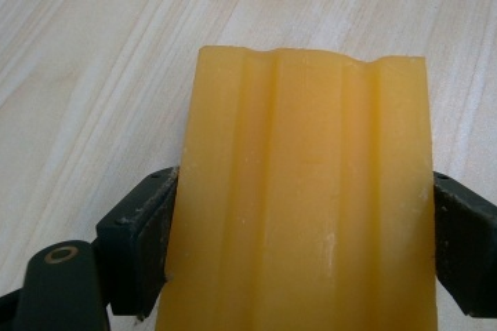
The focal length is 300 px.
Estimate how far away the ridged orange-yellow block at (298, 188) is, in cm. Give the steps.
Physical span ~ 6.4 cm
Opposite edges: (178, 188), (432, 188)
Span in the image = 432 - 178 = 254 px
Depth = focal length * physical span / span in the image = 300 * 6.4 / 254 = 7.6 cm
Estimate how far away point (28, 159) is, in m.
0.122
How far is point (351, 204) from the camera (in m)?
0.073
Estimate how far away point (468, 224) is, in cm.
6.9
